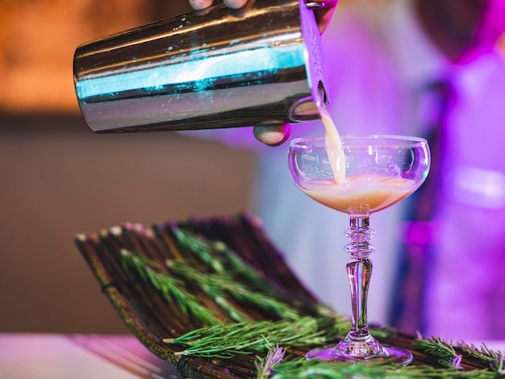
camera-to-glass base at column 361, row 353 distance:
61 cm
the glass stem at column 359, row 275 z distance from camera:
63 cm
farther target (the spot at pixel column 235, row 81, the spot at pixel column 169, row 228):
the spot at pixel column 169, row 228
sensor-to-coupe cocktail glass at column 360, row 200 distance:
62 cm
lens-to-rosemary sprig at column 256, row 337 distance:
65 cm
